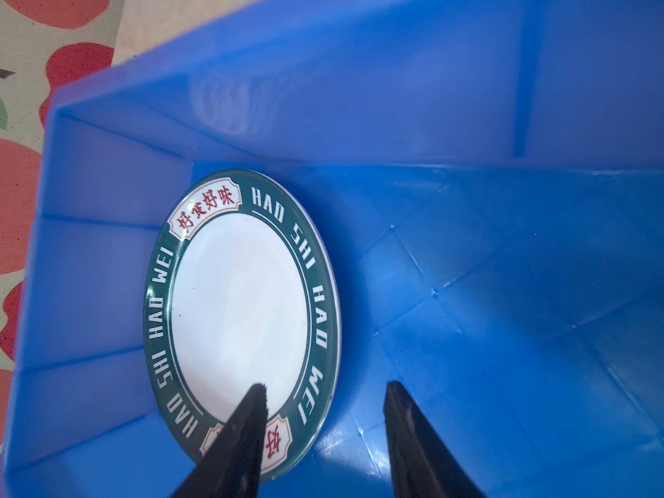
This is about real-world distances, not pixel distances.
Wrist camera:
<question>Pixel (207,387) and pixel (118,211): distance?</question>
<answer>~135 millimetres</answer>
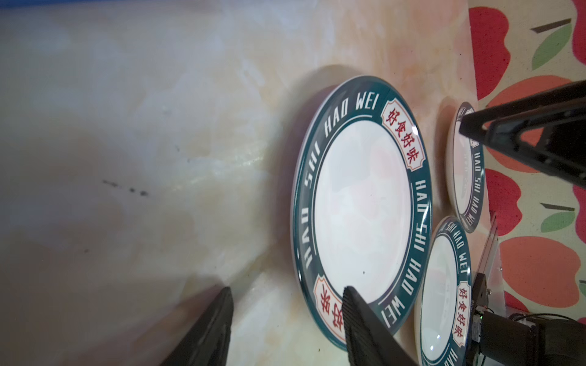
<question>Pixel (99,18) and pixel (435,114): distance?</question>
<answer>~336 millimetres</answer>
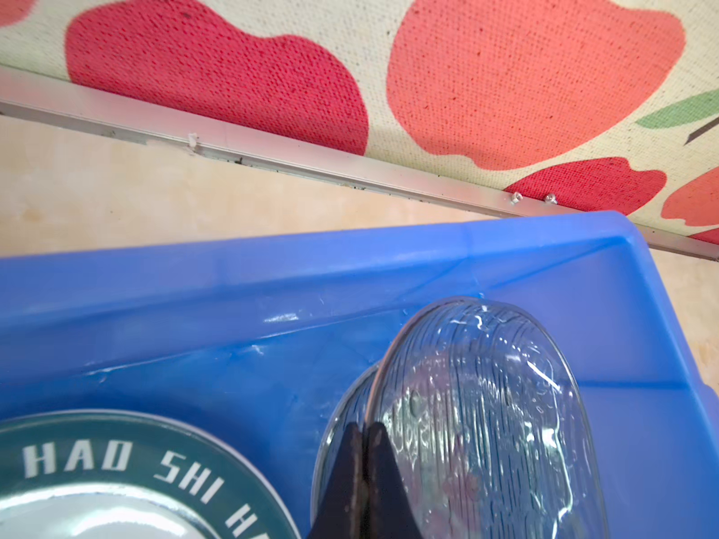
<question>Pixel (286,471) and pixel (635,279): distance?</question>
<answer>~182 millimetres</answer>
